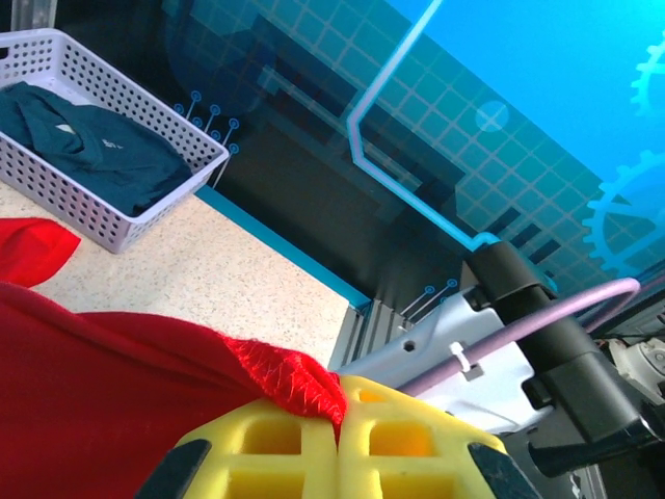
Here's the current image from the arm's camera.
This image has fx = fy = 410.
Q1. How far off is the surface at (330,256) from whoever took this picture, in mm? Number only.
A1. 751

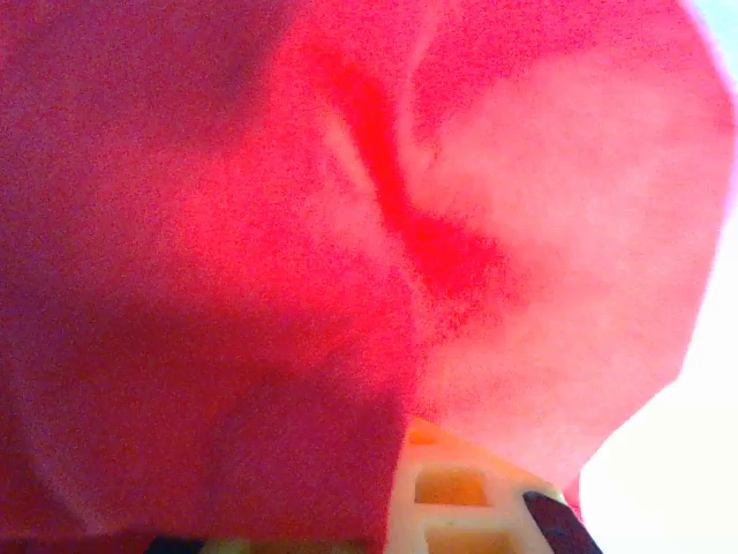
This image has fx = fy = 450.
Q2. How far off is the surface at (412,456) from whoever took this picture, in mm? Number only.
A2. 73

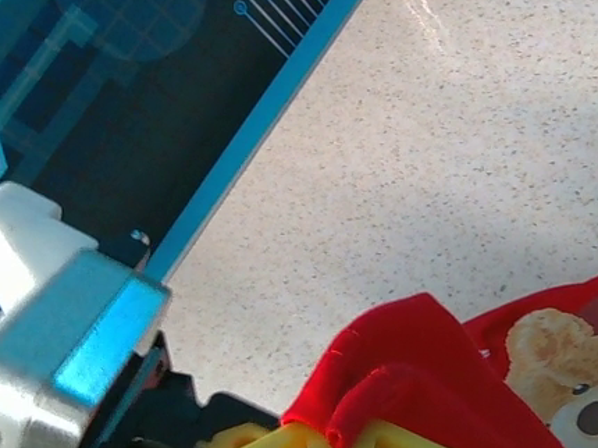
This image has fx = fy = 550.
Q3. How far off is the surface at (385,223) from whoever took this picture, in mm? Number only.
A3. 484

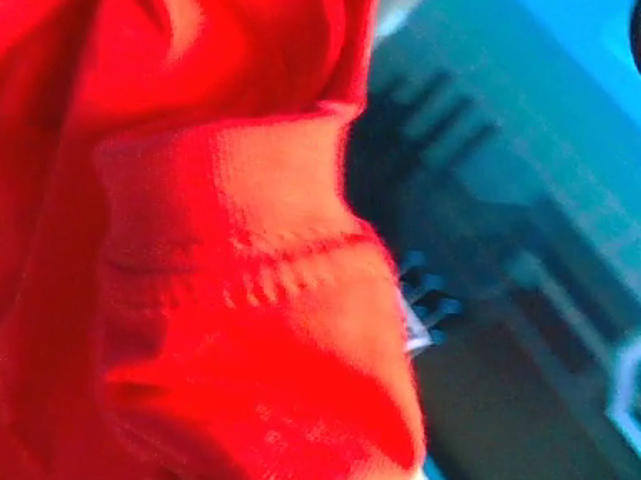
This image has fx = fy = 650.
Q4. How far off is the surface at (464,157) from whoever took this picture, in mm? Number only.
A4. 785

